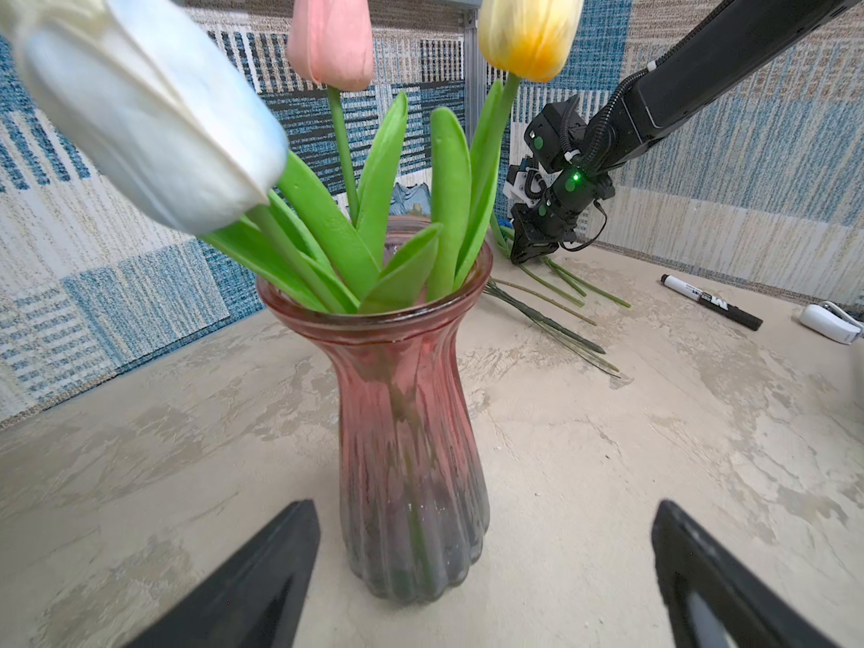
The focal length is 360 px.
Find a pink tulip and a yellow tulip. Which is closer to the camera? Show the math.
Pink tulip: pixel (330, 30), depth ≈ 14.5 cm
Yellow tulip: pixel (528, 30), depth ≈ 11.6 cm
Compare the depths: 11.6 < 14.5
Answer: yellow tulip
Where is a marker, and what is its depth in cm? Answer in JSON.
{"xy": [672, 282], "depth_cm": 56.6}
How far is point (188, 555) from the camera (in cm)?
25.9
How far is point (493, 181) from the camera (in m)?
0.141
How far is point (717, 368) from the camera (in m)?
0.428
